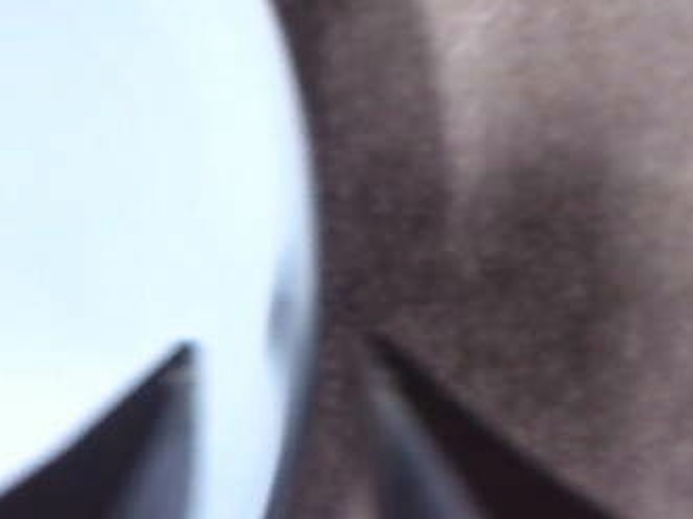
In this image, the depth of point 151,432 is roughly 10 cm.
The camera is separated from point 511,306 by 14 cm.
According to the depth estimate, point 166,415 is 10 cm from the camera.
